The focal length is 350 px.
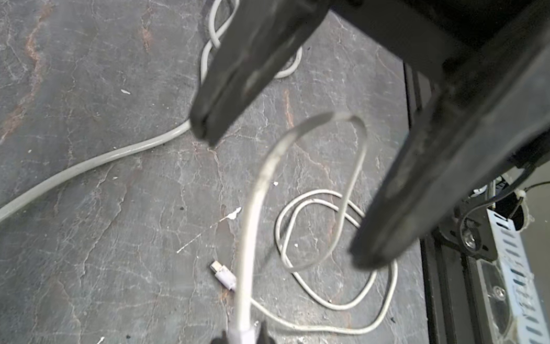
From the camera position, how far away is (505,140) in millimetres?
69

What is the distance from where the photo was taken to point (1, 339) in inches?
7.60

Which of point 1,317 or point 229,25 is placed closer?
point 229,25

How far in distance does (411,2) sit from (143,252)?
22.3cm

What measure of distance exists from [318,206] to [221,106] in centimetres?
27.5

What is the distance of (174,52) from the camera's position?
0.371m

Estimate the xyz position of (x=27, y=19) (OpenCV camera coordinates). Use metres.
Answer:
(-0.243, -0.140, 0.315)

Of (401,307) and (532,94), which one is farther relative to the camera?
(401,307)

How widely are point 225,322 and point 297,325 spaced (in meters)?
0.053

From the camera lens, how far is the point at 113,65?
1.077ft

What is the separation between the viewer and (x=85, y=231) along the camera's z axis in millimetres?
242

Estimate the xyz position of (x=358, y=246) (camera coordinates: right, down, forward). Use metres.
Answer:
(0.018, 0.015, 0.080)

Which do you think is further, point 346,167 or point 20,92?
point 346,167

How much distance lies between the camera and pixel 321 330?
10.80 inches

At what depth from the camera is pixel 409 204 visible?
0.071 m

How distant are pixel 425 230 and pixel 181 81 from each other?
32.3cm

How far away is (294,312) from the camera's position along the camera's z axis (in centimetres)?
27.6
